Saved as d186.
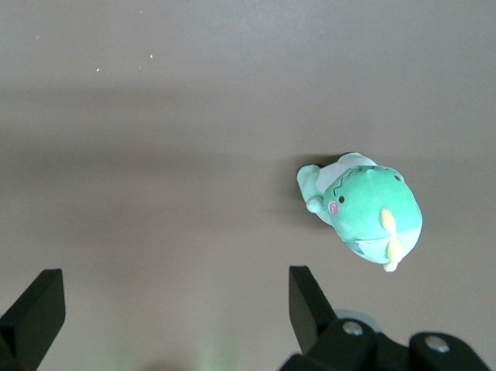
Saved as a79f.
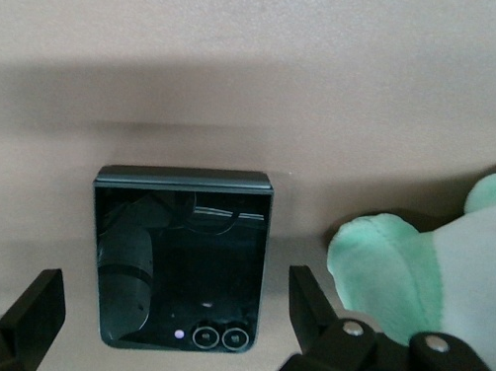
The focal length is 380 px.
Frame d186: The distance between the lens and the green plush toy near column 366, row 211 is 419mm.
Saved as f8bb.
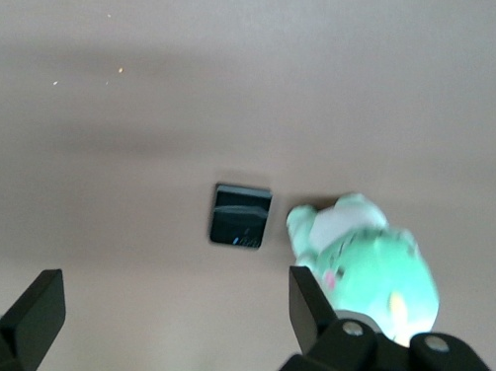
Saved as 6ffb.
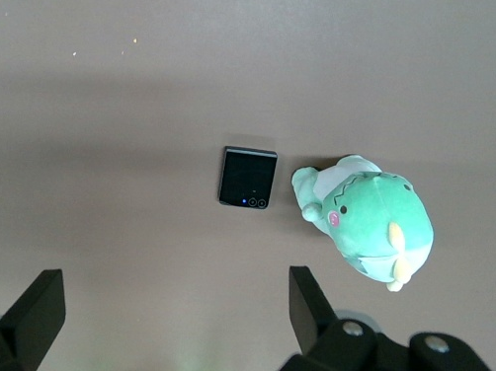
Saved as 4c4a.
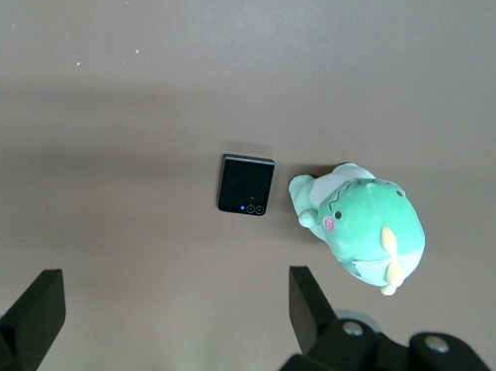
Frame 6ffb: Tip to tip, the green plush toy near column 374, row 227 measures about 154mm.
